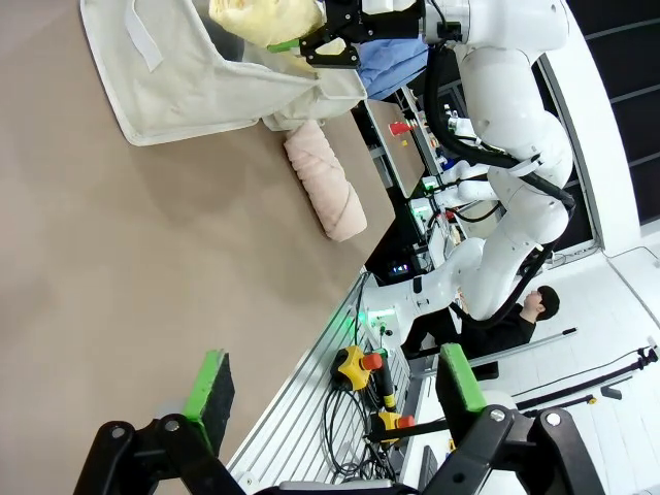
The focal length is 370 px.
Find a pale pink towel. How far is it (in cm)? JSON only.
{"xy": [325, 180], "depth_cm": 62.5}
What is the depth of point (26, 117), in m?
0.23
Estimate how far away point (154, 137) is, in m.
0.36
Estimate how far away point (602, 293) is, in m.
2.97
